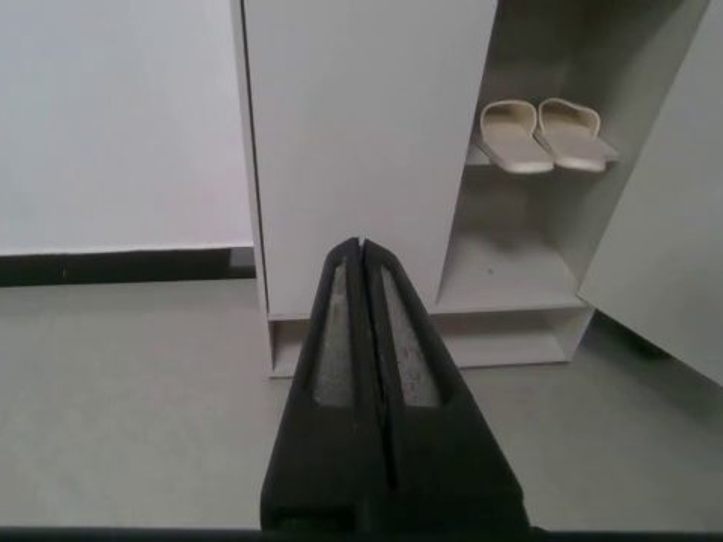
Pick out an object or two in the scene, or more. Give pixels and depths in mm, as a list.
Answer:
- floor (67,407): 724 mm

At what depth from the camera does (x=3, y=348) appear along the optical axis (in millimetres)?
794

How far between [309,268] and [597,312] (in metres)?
0.61

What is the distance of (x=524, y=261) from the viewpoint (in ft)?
2.75

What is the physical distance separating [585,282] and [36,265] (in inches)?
37.27

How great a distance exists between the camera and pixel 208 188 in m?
0.85

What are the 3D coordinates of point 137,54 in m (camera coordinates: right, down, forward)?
(-0.328, -0.317, 0.698)

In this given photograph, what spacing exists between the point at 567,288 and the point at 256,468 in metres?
0.54

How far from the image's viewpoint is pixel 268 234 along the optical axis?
0.59 metres

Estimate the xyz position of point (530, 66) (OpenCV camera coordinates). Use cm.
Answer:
(26.5, -32.3, 80.8)

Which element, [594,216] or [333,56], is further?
[594,216]

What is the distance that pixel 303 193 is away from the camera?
57.0 centimetres

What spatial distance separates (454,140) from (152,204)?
0.55m

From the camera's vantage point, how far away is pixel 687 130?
1.901 feet

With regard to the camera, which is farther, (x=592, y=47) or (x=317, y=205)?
(x=592, y=47)

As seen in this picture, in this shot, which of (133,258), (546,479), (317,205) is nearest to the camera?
(317,205)

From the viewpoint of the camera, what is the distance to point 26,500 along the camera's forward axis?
0.62 meters

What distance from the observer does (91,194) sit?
2.693ft
